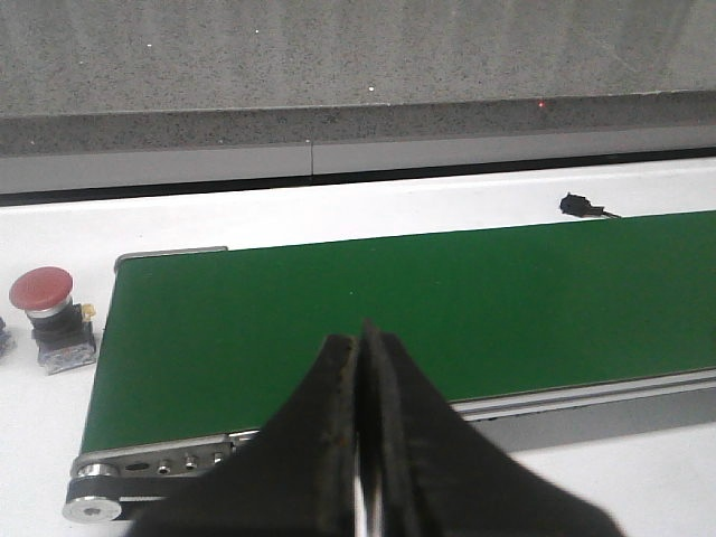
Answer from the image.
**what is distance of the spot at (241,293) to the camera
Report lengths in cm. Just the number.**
38.1

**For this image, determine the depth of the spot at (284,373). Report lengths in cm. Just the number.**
33.5

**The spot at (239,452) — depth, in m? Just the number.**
0.070

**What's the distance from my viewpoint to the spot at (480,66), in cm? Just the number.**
61.4

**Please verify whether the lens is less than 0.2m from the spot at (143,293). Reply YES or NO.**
NO

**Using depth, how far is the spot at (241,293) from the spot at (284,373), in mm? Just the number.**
74

